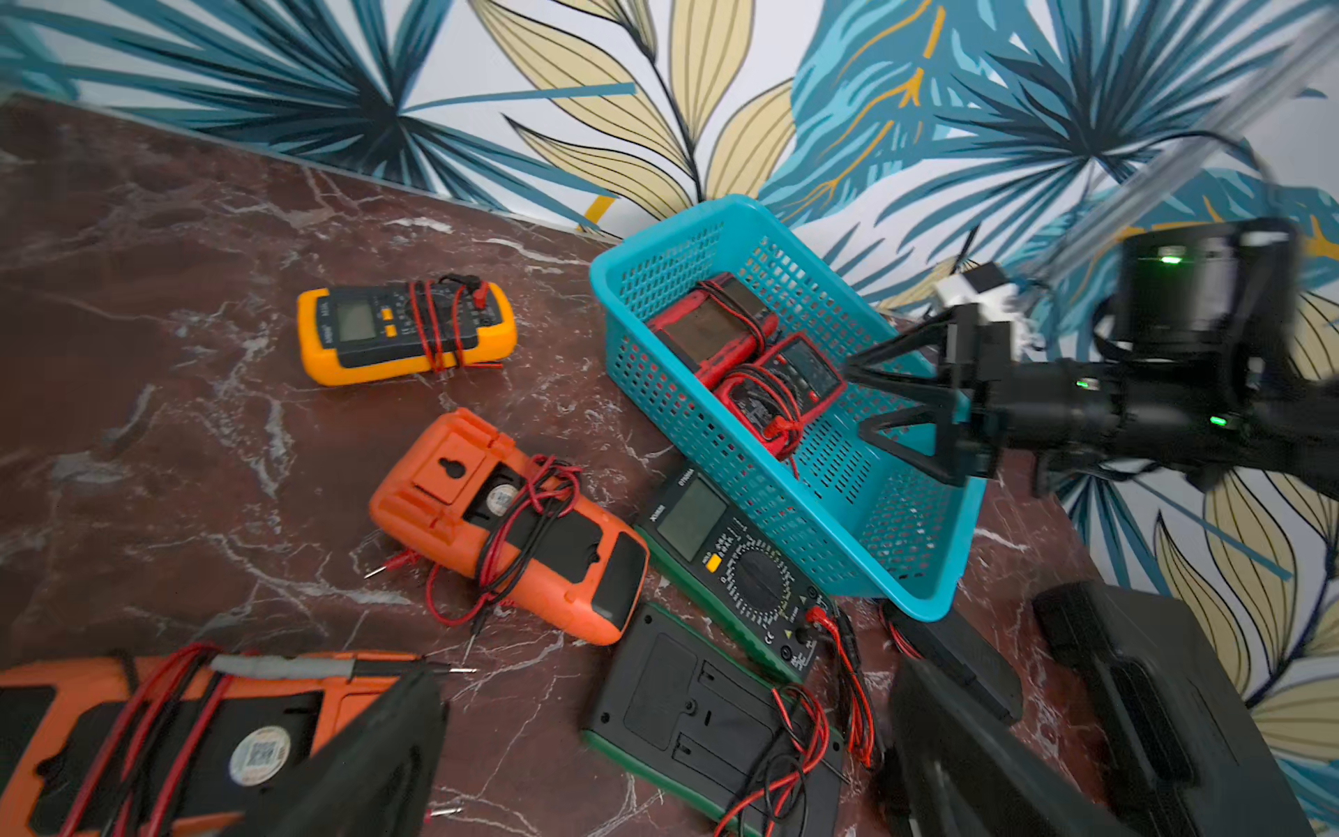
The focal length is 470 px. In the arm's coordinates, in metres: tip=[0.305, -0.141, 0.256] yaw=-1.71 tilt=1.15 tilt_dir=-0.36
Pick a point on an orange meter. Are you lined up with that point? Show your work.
Orange meter: at (507, 521)
Spot straight below the gripper: (489, 747)
Error right in the picture ≈ -0.020 m (measured parallel to the ground, though from here the point appears right of the landing spot)
Error up in the picture ≈ 0.105 m
Picture right, in the arm's axes = (cos(yaw), sin(yaw)) = (cos(-1.71), sin(-1.71)) = (-0.139, -0.990)
Picture up, in the arm's axes = (-sin(yaw), cos(yaw)) = (0.990, -0.139)
Move = error right × picture right + error up × picture up = -0.020 × (-0.139, -0.990) + 0.105 × (0.990, -0.139) = (0.107, 0.005) m
Goal = tip + move = (0.305, -0.141) + (0.107, 0.005) = (0.412, -0.136) m
Length of the move = √(0.107² + 0.005²) = 0.107 m
Lined up (within 0.02 m)? 0.107 ≥ 0.02, so no
